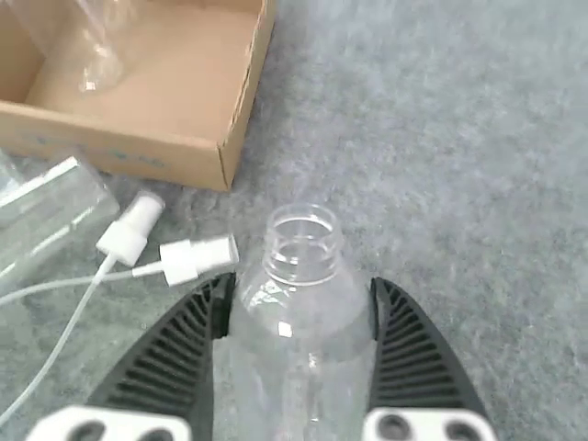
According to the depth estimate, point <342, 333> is 0.117 m from the camera.
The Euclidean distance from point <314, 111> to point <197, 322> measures 0.228 m.
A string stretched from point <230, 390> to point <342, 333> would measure 0.119 m.
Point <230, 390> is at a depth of 0.211 m.
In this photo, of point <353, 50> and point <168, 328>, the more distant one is point <353, 50>.
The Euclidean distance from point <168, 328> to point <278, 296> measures 0.030 m.
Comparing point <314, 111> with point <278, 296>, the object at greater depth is point <314, 111>.
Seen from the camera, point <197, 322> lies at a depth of 0.108 m.
